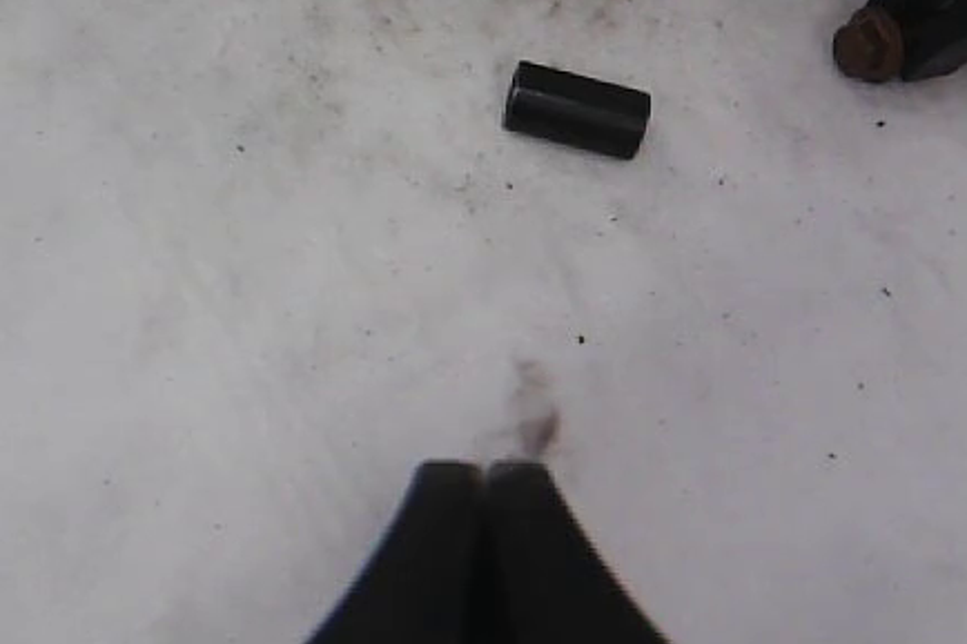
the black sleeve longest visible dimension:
3 centimetres.
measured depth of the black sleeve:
27 centimetres.
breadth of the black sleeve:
2 centimetres.
